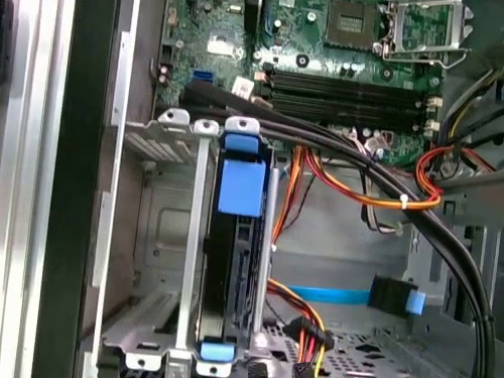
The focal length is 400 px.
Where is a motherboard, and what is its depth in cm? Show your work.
Position in the image: (337, 50)
Edge pixels: (168, 3), (441, 76)
Size in the image = √((441 - 168)² + (76 - 3)²) = 283 px
True size ≈ 24.4 cm
Depth = focal length × true size / size in the image = 400 × 24.4 / 283 = 34.5 cm
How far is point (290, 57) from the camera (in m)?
0.340
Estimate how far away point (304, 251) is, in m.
0.360
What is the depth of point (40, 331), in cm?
17.8
